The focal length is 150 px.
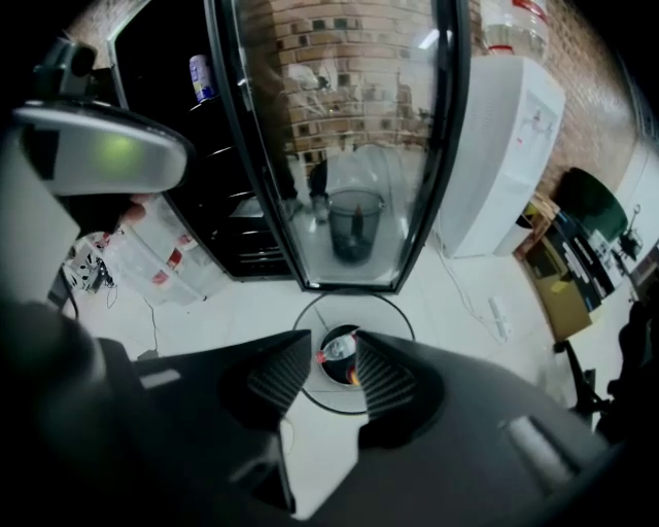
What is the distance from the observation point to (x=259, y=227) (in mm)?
561

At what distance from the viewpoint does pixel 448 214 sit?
598 millimetres

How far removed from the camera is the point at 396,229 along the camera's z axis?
365 mm

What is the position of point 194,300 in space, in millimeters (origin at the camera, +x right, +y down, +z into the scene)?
(-733, 217, 661)

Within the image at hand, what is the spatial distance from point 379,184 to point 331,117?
0.511 feet

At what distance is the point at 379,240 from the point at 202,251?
93.0cm

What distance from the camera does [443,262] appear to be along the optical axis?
62.0cm

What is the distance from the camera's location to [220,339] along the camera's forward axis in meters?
0.534

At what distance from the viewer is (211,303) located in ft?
2.120

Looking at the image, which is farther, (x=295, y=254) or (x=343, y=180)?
(x=295, y=254)

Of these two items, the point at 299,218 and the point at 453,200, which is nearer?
the point at 299,218

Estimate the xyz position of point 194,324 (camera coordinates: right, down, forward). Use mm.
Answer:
(-668, 319, 580)

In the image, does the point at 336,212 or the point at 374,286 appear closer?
the point at 336,212

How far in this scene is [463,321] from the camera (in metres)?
0.456

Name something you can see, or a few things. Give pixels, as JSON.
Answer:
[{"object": "bin", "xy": [355, 295]}, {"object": "can", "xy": [203, 77]}, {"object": "bottle", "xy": [339, 349]}, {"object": "white water dispenser", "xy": [505, 155]}]

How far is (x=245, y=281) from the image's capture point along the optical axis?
686mm

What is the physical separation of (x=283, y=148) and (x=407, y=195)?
264 millimetres

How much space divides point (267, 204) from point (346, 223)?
0.189 meters
